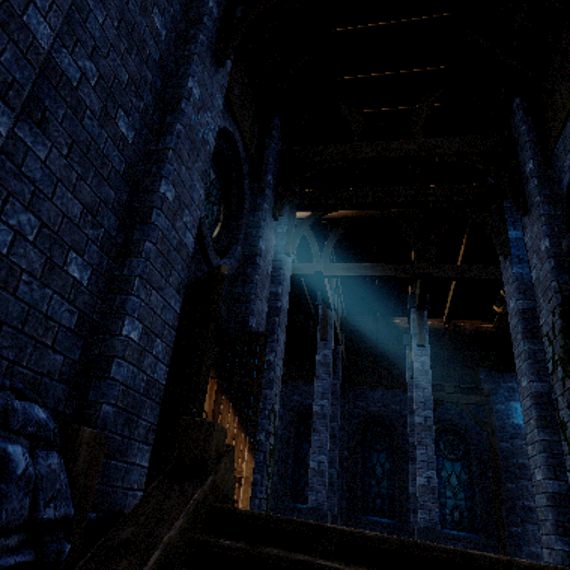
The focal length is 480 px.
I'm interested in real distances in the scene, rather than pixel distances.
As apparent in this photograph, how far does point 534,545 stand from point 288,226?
56.2ft

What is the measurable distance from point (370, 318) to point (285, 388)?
5389 millimetres

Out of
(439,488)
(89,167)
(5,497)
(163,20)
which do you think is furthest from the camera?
(439,488)

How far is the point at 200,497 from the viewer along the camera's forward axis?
348 cm

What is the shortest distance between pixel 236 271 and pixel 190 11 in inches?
171

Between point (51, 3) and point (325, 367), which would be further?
point (325, 367)

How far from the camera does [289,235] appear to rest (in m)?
11.1

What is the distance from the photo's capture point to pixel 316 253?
1534cm

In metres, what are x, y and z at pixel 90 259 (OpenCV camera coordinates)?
(-1.68, -0.23, 3.95)

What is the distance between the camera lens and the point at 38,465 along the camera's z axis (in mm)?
2849

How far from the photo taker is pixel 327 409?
16.2 meters

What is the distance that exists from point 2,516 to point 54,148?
2.43 m

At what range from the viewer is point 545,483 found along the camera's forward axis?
8.61 meters

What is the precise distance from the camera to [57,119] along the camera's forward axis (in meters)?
3.40

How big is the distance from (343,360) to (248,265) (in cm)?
1521

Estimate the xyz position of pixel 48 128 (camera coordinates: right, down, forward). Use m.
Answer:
(-1.78, -1.18, 3.30)

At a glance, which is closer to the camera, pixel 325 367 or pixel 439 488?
pixel 325 367

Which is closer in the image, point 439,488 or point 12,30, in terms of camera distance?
point 12,30

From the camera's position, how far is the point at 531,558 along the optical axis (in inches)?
816

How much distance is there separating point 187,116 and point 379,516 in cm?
2111

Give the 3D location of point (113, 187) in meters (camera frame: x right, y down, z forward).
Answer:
(-1.61, -0.92, 4.24)

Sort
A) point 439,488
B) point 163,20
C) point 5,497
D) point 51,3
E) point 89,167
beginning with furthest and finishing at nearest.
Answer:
point 439,488, point 163,20, point 89,167, point 51,3, point 5,497

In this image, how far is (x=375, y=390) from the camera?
23.9 meters
